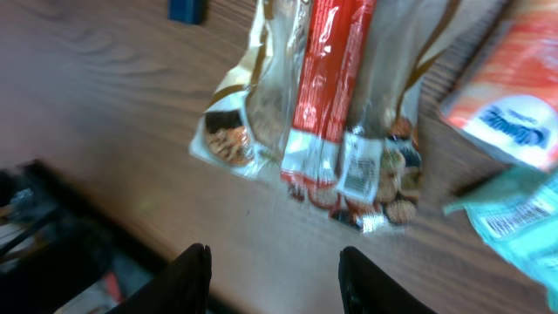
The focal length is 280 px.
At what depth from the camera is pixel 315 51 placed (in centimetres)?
13.9

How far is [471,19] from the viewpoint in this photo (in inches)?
5.51

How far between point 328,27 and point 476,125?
8.3cm

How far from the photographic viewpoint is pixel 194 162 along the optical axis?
25.1cm

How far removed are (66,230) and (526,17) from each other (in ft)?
1.424

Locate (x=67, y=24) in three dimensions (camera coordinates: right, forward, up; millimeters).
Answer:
(-198, 265, 124)

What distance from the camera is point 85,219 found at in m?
0.335

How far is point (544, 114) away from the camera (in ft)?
0.396

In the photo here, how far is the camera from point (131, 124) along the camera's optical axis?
27.1cm

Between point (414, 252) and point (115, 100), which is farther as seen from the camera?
point (115, 100)

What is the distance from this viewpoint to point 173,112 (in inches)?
9.59

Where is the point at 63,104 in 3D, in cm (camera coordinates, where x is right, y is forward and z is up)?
(-23.4, 30.7, 5.7)

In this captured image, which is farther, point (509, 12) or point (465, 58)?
point (465, 58)

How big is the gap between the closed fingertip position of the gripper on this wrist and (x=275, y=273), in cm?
17.4

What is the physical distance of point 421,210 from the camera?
181mm

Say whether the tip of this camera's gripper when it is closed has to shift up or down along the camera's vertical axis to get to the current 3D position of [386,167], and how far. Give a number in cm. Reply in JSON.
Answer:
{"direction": "up", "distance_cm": 2.9}

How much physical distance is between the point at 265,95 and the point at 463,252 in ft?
0.524

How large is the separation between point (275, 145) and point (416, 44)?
0.093 metres

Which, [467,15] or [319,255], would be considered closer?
[467,15]

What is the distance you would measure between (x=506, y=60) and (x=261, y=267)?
0.228m

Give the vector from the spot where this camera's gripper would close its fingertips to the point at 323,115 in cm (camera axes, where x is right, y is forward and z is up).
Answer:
(2.5, 5.1, 5.6)

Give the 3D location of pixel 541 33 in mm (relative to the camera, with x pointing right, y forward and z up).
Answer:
(105, 111, 48)

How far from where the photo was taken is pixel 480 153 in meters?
0.157

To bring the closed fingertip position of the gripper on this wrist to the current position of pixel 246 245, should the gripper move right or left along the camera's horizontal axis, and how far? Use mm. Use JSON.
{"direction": "left", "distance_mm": 27}

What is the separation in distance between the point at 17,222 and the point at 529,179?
0.519 m

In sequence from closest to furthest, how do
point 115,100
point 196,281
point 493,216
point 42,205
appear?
1. point 196,281
2. point 493,216
3. point 115,100
4. point 42,205

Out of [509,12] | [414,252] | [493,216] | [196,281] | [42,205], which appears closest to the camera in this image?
[196,281]
